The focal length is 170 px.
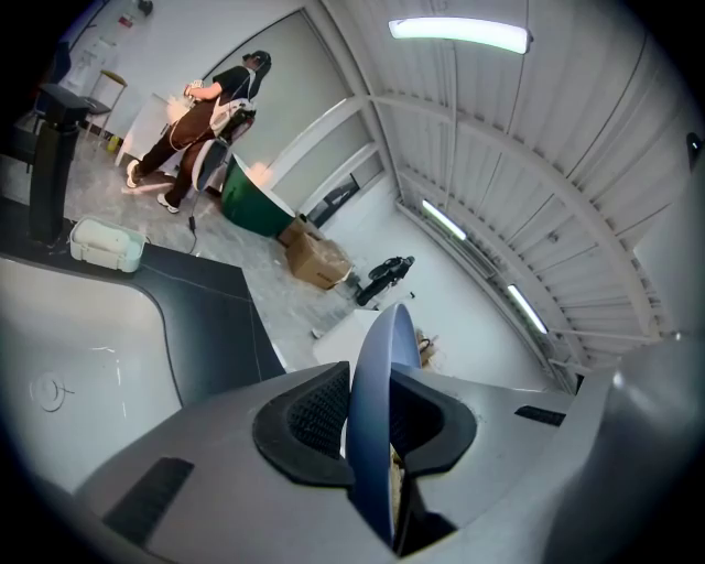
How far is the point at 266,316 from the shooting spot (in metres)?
1.28

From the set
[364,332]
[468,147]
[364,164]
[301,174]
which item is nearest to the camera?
[364,332]

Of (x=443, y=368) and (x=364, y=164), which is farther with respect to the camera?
(x=443, y=368)

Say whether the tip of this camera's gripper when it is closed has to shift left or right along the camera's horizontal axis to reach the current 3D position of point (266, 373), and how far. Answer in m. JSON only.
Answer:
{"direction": "left", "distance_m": 0.162}

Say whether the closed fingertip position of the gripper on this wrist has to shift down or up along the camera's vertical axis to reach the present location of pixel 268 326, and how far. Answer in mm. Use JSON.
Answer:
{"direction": "down", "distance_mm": 318}

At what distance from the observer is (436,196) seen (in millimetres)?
2854

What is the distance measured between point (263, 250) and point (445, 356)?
170.80 inches

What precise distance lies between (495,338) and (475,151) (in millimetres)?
3946

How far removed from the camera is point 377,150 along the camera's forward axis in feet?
9.35

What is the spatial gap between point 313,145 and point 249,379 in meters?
2.98

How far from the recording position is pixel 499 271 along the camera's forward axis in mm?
2865

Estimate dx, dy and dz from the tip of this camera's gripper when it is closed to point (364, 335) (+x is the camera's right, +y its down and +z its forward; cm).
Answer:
(4.8, 39.7, 122.6)

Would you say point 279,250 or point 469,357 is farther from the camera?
point 469,357

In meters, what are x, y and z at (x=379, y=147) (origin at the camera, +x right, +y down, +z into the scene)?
(0.432, -2.611, 2.744)

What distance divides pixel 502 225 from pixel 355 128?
2.93m

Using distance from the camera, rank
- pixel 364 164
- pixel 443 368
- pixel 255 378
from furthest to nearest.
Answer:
pixel 443 368, pixel 364 164, pixel 255 378

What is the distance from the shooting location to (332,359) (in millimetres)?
1386

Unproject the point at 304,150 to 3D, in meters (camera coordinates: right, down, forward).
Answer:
(-0.799, -1.981, 2.103)

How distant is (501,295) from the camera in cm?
328.8

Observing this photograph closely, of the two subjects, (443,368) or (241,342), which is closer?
(241,342)

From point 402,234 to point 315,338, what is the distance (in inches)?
149.46

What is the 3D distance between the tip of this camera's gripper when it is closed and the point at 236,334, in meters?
0.26

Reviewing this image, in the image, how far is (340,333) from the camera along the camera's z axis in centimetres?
141.7

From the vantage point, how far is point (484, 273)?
3.14 m

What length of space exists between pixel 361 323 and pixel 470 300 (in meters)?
3.53

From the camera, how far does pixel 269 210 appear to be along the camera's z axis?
190.5 centimetres

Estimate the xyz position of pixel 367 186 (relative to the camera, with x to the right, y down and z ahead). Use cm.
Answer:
(23.0, -215.2, 353.1)
